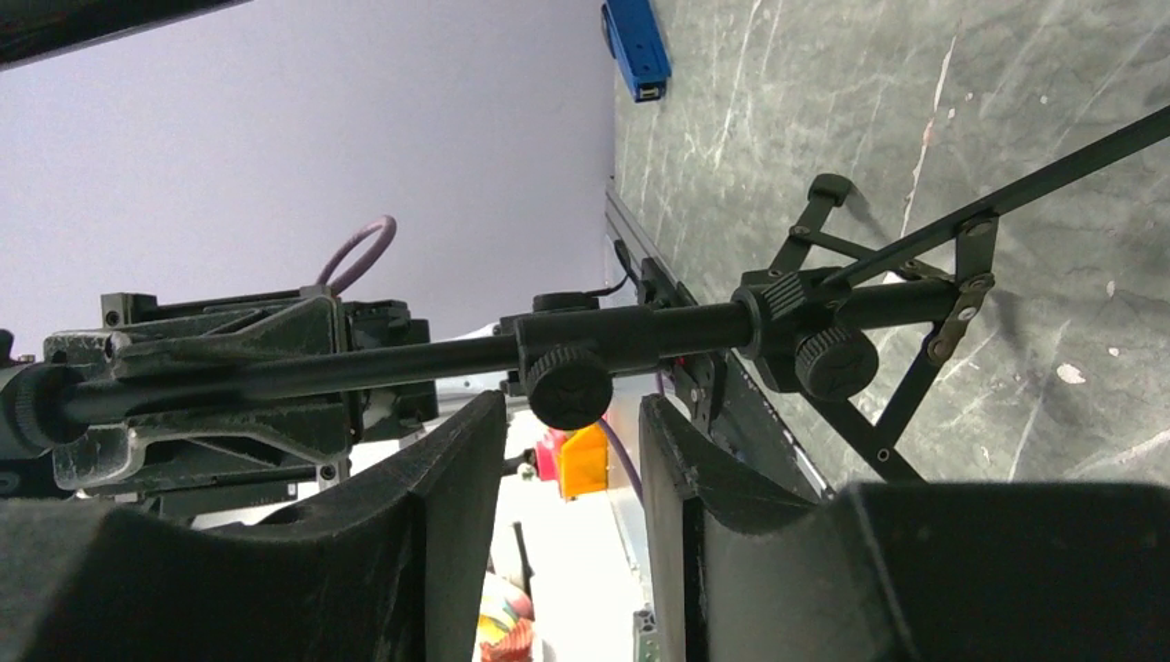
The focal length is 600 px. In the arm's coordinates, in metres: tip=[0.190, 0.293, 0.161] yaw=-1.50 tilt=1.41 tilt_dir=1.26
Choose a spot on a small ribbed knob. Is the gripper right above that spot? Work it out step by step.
Small ribbed knob: pixel (835, 352)
Spot straight below the gripper: (584, 402)
Error right in the picture ~ -0.005 m (measured parallel to the ground, though from here the point appears right of the landing spot)
Error up in the picture ~ 0.005 m
Picture right, in the arm's axes = (cos(yaw), sin(yaw)) = (cos(-1.50), sin(-1.50)) = (0.071, -0.997)
Picture up, in the arm's axes = (-sin(yaw), cos(yaw)) = (0.997, 0.071)
Move = error right * picture right + error up * picture up = -0.005 * (0.071, -0.997) + 0.005 * (0.997, 0.071) = (0.005, 0.005) m
Target = tip + move = (0.190, 0.293) + (0.005, 0.005) = (0.195, 0.298) m
Distance to move = sqrt(0.005**2 + 0.005**2) = 0.007 m
Lined up (within 0.02 m)? 0.007 < 0.02, so yes
